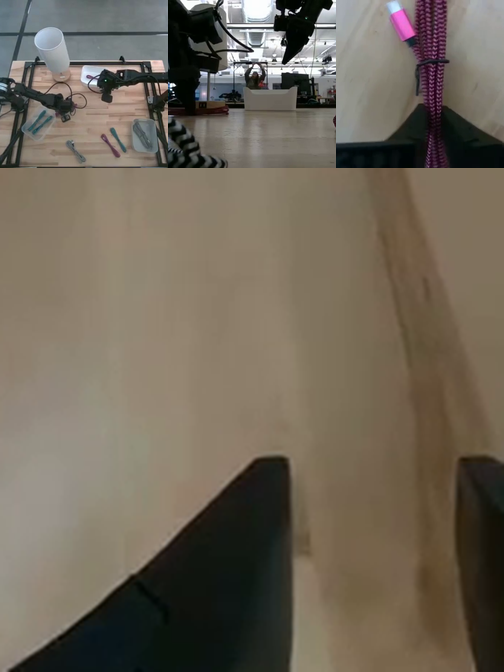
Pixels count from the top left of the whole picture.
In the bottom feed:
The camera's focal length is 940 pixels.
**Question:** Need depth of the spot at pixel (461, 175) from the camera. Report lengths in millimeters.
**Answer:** 265 millimeters

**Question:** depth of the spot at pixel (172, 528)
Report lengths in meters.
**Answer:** 0.255 meters

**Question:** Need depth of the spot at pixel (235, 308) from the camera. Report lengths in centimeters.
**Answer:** 25.9 centimeters

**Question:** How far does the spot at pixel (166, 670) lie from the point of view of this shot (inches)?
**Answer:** 2.5 inches

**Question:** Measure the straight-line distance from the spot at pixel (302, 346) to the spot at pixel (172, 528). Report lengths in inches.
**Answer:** 2.4 inches

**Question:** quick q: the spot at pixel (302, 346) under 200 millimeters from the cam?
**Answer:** no

